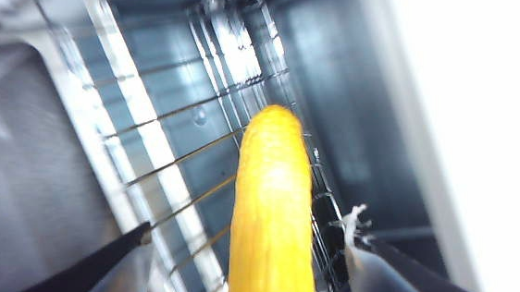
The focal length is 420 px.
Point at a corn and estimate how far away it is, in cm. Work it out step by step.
Location: (270, 273)
Edges: (230, 230), (310, 230)
Size in pixels = 310 - 230 = 80 px
True size ≈ 2.3 cm
Distance = focal length * true size / size in pixels = 420 * 2.3 / 80 = 12.1 cm
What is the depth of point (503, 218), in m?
0.163
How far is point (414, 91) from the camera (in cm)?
15.3
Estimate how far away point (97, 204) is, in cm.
25.5
